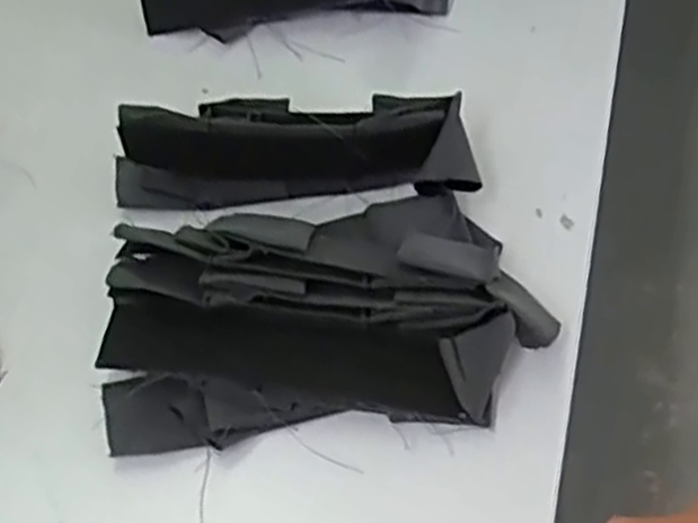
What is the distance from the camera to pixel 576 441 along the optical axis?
1.231m

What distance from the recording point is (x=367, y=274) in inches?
17.14

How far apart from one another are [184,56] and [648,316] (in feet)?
3.159

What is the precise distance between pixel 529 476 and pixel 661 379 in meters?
0.963

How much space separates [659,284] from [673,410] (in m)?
0.221

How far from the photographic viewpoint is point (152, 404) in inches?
16.68

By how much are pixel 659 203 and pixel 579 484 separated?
24.08 inches

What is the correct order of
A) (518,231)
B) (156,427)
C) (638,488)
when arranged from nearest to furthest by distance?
(156,427) → (518,231) → (638,488)

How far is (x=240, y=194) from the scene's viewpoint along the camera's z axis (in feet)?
1.714

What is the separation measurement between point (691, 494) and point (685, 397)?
5.66 inches

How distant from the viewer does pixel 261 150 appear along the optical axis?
0.501m

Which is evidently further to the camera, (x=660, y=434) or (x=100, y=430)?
(x=660, y=434)

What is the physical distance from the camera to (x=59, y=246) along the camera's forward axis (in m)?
0.509

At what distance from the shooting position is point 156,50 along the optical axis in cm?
61.9

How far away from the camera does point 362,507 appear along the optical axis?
0.407 m

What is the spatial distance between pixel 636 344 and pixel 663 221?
1.072ft

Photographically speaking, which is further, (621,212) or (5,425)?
(621,212)

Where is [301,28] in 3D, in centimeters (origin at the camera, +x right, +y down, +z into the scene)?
(-3.4, -16.6, 62.2)

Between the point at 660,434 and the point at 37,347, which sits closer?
the point at 37,347

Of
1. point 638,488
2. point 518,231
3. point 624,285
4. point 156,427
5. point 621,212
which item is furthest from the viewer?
point 621,212

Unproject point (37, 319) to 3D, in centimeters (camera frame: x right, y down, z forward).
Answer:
(-17.0, 3.2, 47.1)

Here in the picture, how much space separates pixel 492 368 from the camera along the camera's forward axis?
0.428 m

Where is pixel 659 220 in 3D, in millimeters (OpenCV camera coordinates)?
(546, -73, 1561)
